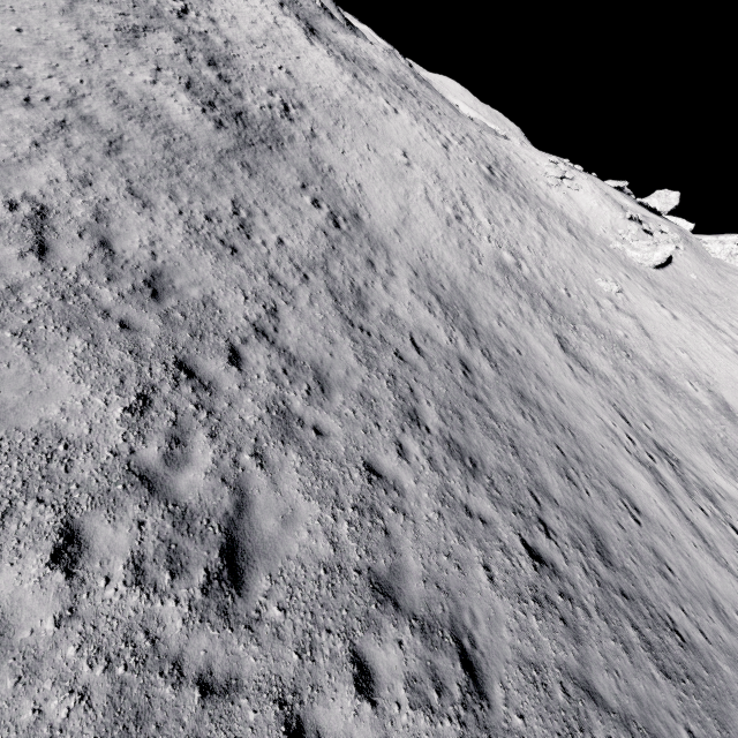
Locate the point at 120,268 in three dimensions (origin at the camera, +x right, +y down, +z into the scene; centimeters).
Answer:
(-522, -212, 776)

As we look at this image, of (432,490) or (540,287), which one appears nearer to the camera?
(432,490)

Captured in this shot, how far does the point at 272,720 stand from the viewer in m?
4.30

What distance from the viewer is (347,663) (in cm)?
504

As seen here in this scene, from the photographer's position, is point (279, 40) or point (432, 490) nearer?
point (432, 490)

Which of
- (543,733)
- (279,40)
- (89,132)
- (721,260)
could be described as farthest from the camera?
(721,260)

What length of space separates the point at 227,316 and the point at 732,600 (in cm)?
1613

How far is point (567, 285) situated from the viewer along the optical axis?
23609 mm

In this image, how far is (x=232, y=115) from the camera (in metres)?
15.0

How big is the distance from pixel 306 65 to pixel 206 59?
9.64 metres

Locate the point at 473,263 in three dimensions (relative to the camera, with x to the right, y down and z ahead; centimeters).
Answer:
(544, -550, 1922)

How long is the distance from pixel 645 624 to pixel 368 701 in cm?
727

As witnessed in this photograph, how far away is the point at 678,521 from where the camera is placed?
1237 centimetres

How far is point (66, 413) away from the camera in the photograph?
17.7 ft

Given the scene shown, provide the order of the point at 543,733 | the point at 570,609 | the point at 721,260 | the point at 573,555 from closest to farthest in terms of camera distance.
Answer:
the point at 543,733
the point at 570,609
the point at 573,555
the point at 721,260

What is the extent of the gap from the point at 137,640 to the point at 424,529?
4748 millimetres

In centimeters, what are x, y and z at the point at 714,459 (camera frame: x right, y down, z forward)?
(1571, 412, 1678)

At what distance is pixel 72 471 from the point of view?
16.3ft

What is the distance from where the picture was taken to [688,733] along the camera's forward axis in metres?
6.93

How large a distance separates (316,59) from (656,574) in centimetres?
3379

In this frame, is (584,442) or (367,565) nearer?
(367,565)

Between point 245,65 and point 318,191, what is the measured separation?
10.1m

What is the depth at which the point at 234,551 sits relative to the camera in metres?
5.29
